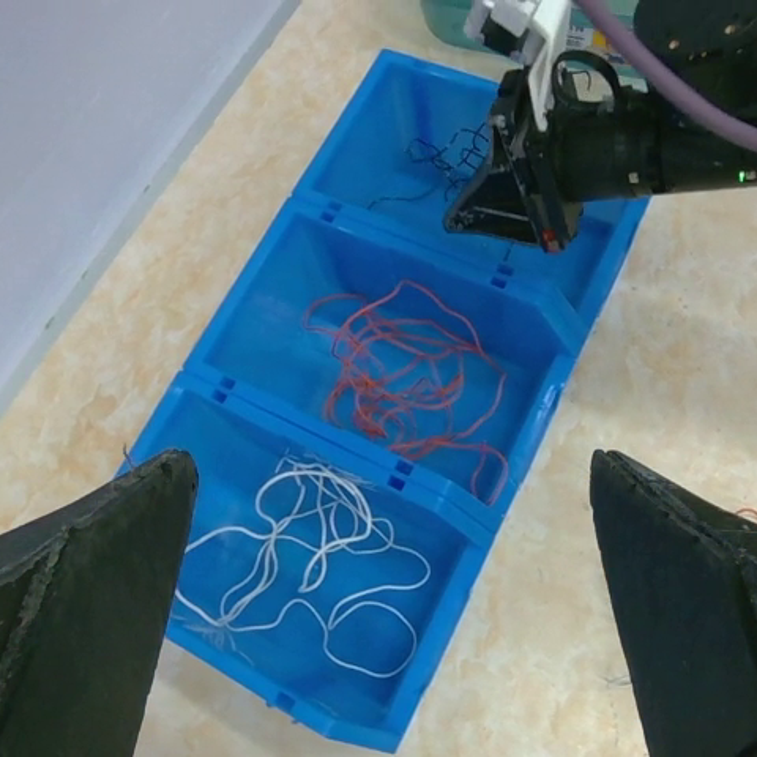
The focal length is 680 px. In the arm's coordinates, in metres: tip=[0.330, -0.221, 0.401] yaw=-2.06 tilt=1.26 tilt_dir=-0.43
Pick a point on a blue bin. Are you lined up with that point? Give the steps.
Blue bin: pixel (232, 456)
Going straight down, the gripper lands at: (485, 600)
Gap right in the picture: about -0.192 m
Gap up in the picture: about 0.110 m
Picture right, in the arm's axes = (cos(yaw), sin(yaw)) = (cos(-2.06), sin(-2.06)) = (-0.470, -0.883)
Picture up, in the arm's axes = (-sin(yaw), cos(yaw)) = (0.883, -0.470)
Move = gap right * picture right + gap up * picture up = -0.192 * (-0.470, -0.883) + 0.110 * (0.883, -0.470) = (0.187, 0.118) m
Target = tip + move = (0.330, -0.221) + (0.187, 0.118) = (0.517, -0.103) m
Length of the move = sqrt(0.187^2 + 0.118^2) = 0.221 m
Lined up (within 0.02 m)? 0.221 >= 0.02, so no
